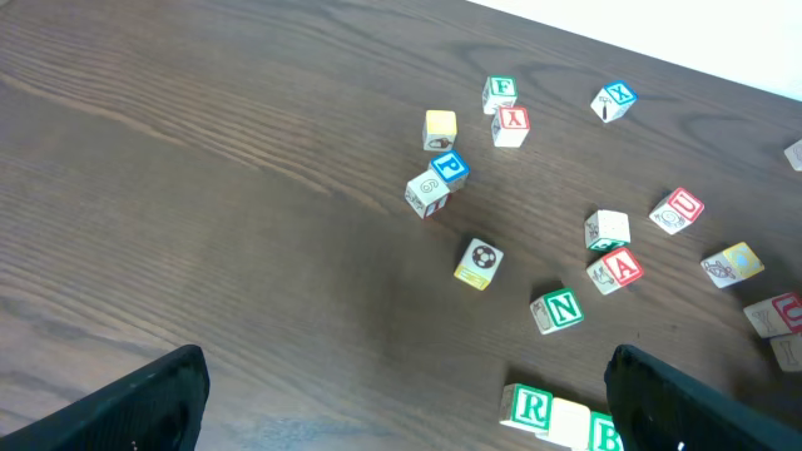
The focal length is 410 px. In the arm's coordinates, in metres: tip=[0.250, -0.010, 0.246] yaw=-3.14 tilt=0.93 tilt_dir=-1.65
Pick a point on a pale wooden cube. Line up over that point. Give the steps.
Pale wooden cube: at (483, 257)
Where the gripper would land: (365, 412)
Gap right in the picture ≈ 0.095 m
Gap up in the picture ≈ 0.124 m
Picture right, in the arm's axes = (cos(yaw), sin(yaw)) = (cos(-3.14), sin(-3.14)) = (-1.000, -0.002)
Picture up, in the arm's axes = (-sin(yaw), cos(yaw)) = (0.002, -1.000)
Move = gap right × picture right + gap up × picture up = 0.095 × (-1.000, -0.002) + 0.124 × (0.002, -1.000) = (-0.095, -0.124) m
New position = tip + move = (0.250, -0.010) + (-0.095, -0.124) = (0.155, -0.134) m
Distance to move = √((-0.095)² + (-0.124)²) = 0.156 m
Lined up before moving (within 0.02 m)? 0.156 ≥ 0.02, so no
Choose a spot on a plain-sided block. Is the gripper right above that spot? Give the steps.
Plain-sided block: at (605, 224)
Where the gripper would land: (365, 412)
Gap right in the picture ≈ 0.216 m
Gap up in the picture ≈ 0.162 m
Picture right, in the arm's axes = (cos(yaw), sin(yaw)) = (cos(-3.14), sin(-3.14)) = (-1.000, -0.002)
Picture up, in the arm's axes = (-sin(yaw), cos(yaw)) = (0.002, -1.000)
Move = gap right × picture right + gap up × picture up = 0.216 × (-1.000, -0.002) + 0.162 × (0.002, -1.000) = (-0.216, -0.162) m
New position = tip + move = (0.250, -0.010) + (-0.216, -0.162) = (0.034, -0.172) m
Distance to move = √((-0.216)² + (-0.162)²) = 0.270 m
Lined up (within 0.02 m)? 0.270 ≥ 0.02, so no
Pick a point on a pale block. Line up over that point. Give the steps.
Pale block: at (427, 192)
Where the gripper would land: (365, 412)
Gap right in the picture ≈ 0.047 m
Gap up in the picture ≈ 0.187 m
Picture right, in the arm's axes = (cos(yaw), sin(yaw)) = (cos(-3.14), sin(-3.14)) = (-1.000, -0.002)
Picture up, in the arm's axes = (-sin(yaw), cos(yaw)) = (0.002, -1.000)
Move = gap right × picture right + gap up × picture up = 0.047 × (-1.000, -0.002) + 0.187 × (0.002, -1.000) = (-0.047, -0.187) m
New position = tip + move = (0.250, -0.010) + (-0.047, -0.187) = (0.203, -0.197) m
Distance to move = √((-0.047)² + (-0.187)²) = 0.193 m
Lined up before moving (within 0.02 m)? 0.193 ≥ 0.02, so no
